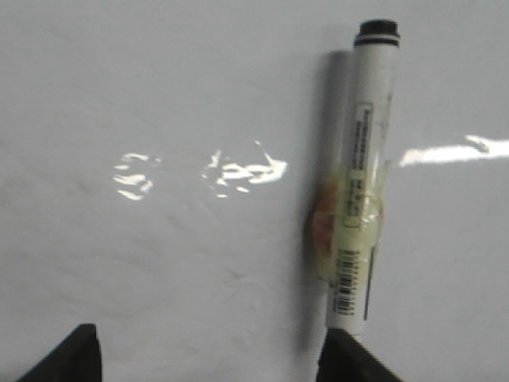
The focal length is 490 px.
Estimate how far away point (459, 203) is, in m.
0.218
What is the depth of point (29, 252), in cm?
17.3
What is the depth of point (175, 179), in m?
0.181
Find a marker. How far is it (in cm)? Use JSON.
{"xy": [361, 169], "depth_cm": 17.4}
